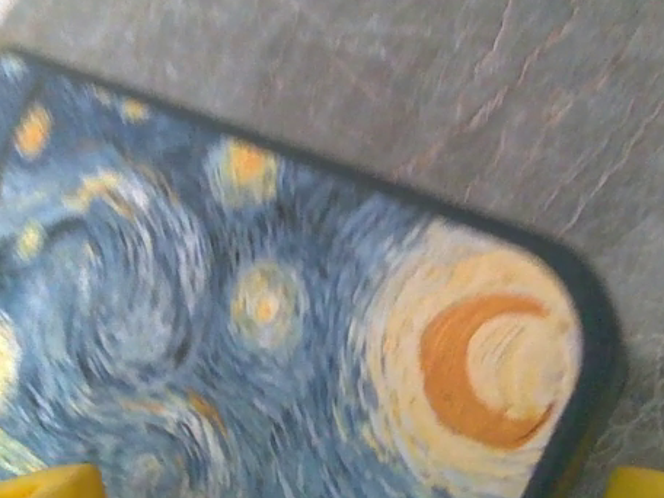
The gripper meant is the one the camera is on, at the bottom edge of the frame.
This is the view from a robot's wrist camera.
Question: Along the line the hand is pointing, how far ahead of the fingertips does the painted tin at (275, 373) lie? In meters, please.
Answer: 0.006 meters

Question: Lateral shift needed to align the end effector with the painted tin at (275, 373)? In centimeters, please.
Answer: Left: 1.2 centimeters

